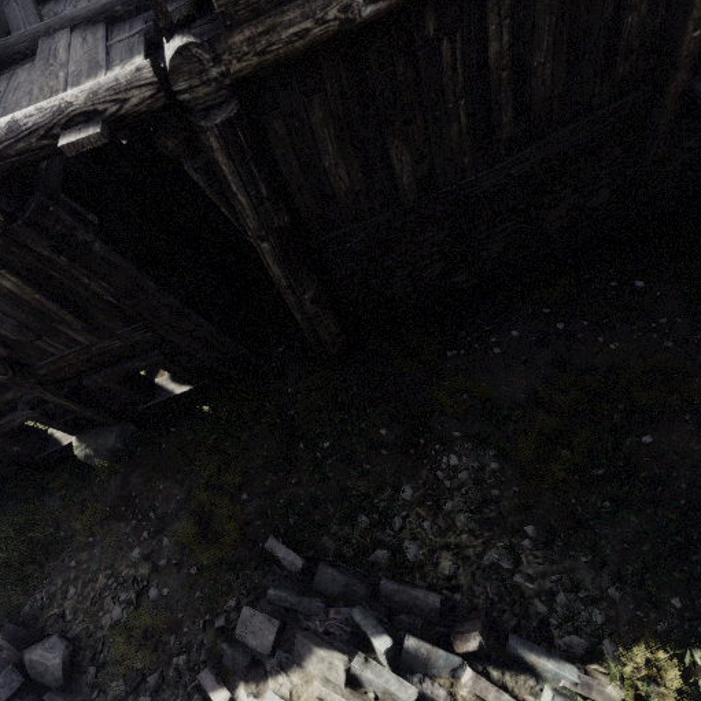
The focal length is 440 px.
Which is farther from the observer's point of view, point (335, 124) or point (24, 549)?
point (24, 549)

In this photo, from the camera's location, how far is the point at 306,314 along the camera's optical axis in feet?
20.6

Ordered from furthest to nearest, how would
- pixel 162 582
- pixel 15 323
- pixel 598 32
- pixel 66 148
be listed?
pixel 162 582 > pixel 15 323 > pixel 598 32 > pixel 66 148

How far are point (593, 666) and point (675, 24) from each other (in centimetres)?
664

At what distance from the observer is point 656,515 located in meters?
5.28

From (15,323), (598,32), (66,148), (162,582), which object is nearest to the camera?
(66,148)

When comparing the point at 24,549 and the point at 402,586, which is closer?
the point at 402,586

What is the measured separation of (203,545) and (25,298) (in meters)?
4.14

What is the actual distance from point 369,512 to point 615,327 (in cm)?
436

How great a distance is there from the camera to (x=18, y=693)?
5.91 meters

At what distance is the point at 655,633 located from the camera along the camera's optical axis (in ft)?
15.6

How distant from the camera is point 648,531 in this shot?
5.16 meters

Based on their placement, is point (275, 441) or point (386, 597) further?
point (275, 441)

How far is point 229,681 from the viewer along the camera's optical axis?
531 centimetres

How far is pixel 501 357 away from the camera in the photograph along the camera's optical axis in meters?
6.73

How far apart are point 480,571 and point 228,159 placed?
212 inches

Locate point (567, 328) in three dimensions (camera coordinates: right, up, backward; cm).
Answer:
(318, 34, -667)

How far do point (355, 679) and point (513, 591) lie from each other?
1.97 m

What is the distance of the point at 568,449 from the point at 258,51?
222 inches

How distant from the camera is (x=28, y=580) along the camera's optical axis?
669cm

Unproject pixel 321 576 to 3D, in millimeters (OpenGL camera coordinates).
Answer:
(-375, -2779, -5529)

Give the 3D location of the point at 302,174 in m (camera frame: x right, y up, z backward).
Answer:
(-0.56, 2.02, -4.93)

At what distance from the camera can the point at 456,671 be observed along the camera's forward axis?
4702 millimetres
